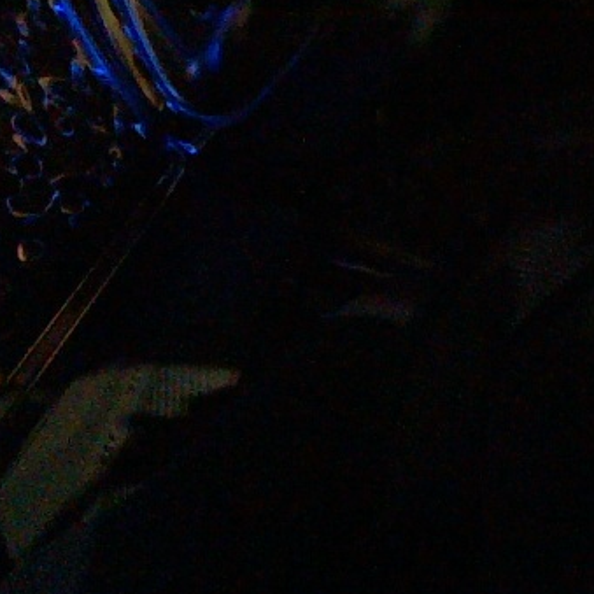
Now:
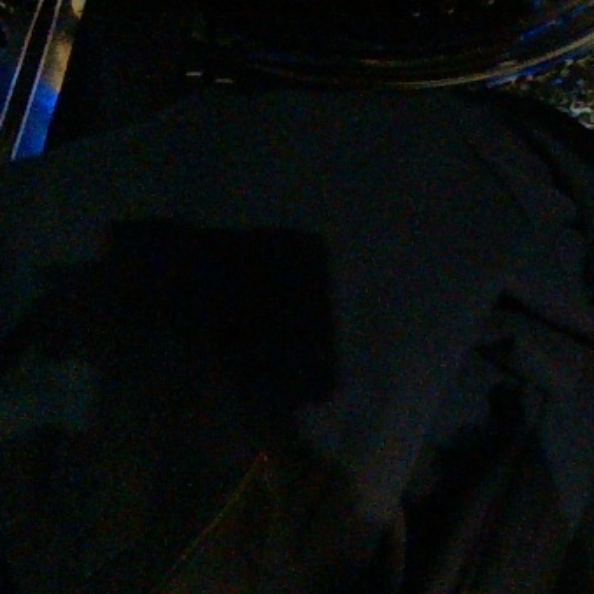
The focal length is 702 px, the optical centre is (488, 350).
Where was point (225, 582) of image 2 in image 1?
on the gripper
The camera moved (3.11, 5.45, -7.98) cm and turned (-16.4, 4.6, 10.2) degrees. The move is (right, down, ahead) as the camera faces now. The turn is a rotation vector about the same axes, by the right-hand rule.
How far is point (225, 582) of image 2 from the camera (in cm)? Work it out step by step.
Match in image 1: it moves with the camera, so can't triangulate
Depth ≈ 8.5 cm
